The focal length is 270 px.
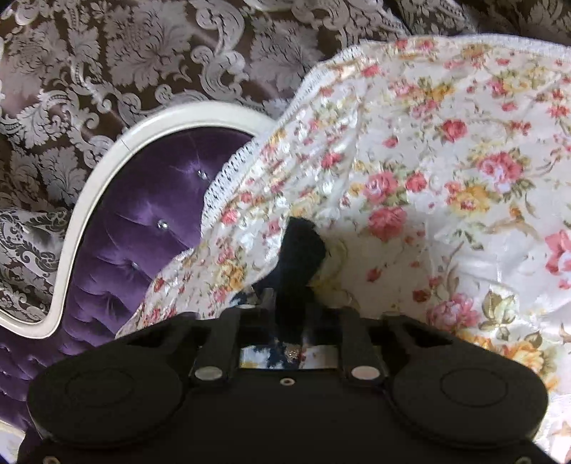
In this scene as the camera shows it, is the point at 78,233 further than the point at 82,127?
Yes

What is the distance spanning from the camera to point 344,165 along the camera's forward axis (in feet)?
0.67

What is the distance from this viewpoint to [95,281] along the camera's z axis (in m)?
0.38

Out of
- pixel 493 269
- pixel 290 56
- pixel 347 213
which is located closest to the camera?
pixel 493 269

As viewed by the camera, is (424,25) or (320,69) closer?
(424,25)

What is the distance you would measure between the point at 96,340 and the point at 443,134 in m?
0.66

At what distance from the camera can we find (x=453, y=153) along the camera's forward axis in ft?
0.45

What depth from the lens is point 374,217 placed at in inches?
6.01

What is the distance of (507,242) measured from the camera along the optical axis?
8.9cm

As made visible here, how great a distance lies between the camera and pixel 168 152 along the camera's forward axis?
0.34 meters

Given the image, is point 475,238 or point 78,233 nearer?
point 475,238

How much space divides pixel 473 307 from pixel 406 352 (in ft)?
0.17

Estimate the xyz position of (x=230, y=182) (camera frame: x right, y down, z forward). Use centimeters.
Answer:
(-7.7, -6.8, 34.4)

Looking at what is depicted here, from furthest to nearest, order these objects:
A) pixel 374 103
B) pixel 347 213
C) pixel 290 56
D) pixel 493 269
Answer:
1. pixel 290 56
2. pixel 374 103
3. pixel 347 213
4. pixel 493 269

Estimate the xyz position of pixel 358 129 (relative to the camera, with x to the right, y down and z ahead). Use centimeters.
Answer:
(6.2, -9.3, 21.8)

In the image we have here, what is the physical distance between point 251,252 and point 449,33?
37.7 cm

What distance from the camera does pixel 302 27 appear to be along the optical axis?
1.016 ft

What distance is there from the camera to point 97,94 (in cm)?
29.3

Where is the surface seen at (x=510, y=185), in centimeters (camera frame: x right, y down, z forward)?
(11.3, -2.5, 10.0)

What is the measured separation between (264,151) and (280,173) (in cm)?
7.3

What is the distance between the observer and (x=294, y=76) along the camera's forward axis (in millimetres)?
353

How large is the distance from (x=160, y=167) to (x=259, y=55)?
0.21 metres

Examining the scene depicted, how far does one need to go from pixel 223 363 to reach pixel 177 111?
0.38m
